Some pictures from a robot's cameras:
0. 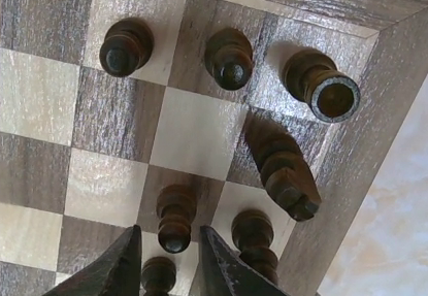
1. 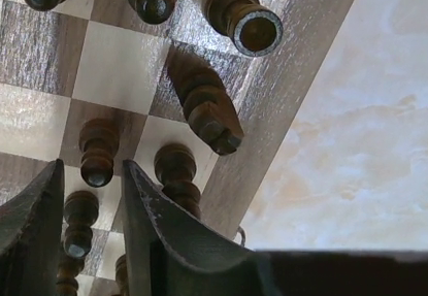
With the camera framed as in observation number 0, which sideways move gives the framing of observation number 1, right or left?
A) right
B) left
A)
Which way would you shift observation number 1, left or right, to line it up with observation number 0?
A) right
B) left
A)
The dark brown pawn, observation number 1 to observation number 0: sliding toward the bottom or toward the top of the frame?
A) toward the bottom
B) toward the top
A)
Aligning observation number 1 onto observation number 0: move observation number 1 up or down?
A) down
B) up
A)
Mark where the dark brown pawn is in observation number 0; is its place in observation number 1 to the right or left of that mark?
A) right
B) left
B)
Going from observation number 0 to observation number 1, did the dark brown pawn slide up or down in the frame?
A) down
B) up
B)
